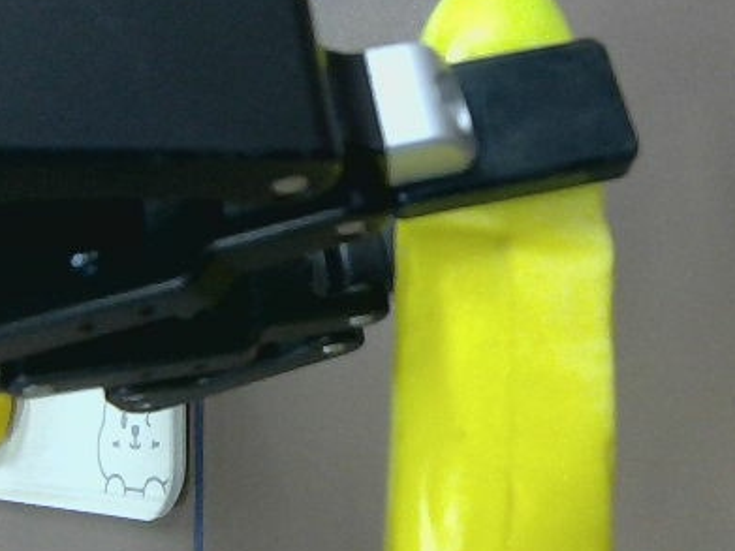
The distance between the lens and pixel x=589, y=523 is 111 mm.
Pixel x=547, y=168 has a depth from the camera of 106 mm.
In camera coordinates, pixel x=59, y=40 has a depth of 74 mm.
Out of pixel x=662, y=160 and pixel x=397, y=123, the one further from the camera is pixel x=662, y=160.
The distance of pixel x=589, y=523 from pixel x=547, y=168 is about 45 mm.
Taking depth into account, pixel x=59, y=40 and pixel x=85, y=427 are 622 mm apart.
